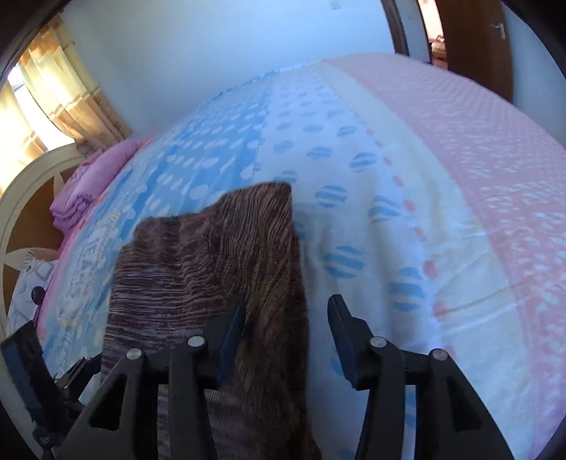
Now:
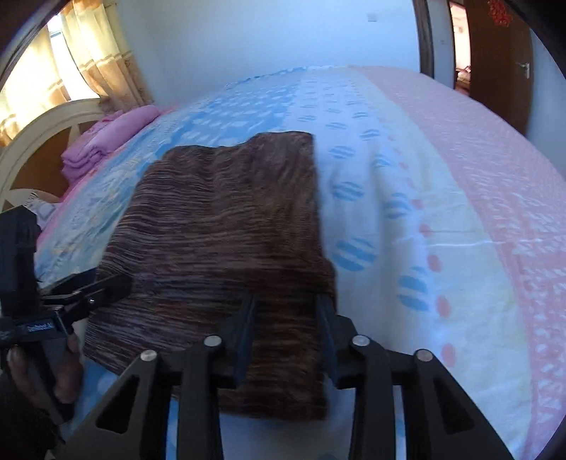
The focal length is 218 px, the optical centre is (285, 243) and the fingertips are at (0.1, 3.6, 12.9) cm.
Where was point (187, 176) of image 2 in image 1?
[154, 269]
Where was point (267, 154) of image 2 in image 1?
[234, 233]
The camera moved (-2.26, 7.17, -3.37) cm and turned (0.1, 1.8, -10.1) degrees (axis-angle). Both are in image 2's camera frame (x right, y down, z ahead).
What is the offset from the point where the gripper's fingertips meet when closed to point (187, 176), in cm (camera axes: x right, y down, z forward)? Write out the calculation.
Same point in image 1: (154, 269)
Lens distortion: too large to triangulate
Depth ≈ 19.9 cm
Right of the camera ≈ -10.0 cm
Down from the camera ≈ -6.8 cm
From the fingertips = (right, down, depth) − fingertips = (-10.0, -6.8, 19.9) − (0.1, 3.6, 12.9) = (-10.1, -10.4, 7.0) cm
Between the fingers? no
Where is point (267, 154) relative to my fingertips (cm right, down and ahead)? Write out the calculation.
Same point in image 1: (234, 233)
Lens distortion: too large to triangulate
Depth ≈ 20.2 cm
Right of the camera ≈ -1.7 cm
Down from the camera ≈ -8.8 cm
From the fingertips = (right, down, depth) − fingertips = (-1.7, -8.8, 20.2) − (0.1, 3.6, 12.9) = (-1.8, -12.4, 7.3) cm
Between the fingers? no
